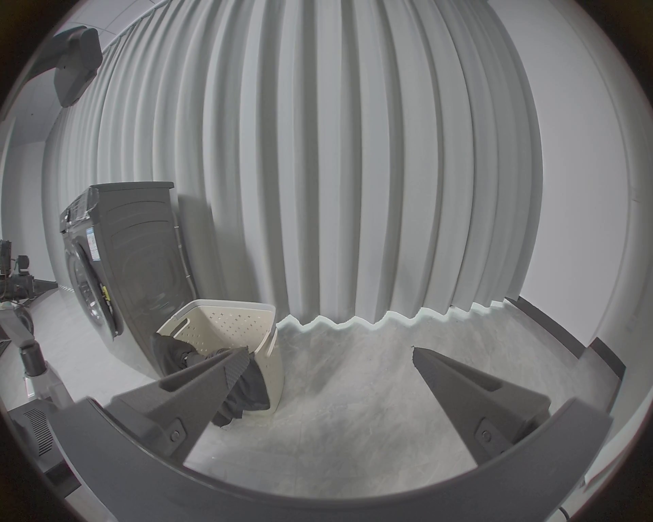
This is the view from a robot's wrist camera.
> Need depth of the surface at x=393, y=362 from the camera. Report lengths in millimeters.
714 millimeters
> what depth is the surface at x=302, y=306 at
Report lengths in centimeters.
91.9 centimeters
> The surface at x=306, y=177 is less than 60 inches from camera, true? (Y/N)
Y
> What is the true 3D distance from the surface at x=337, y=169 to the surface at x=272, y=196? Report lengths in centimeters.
32.3 centimeters
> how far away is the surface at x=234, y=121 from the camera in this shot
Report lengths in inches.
26.5 inches
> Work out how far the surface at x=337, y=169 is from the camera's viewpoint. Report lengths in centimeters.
71.7 centimeters
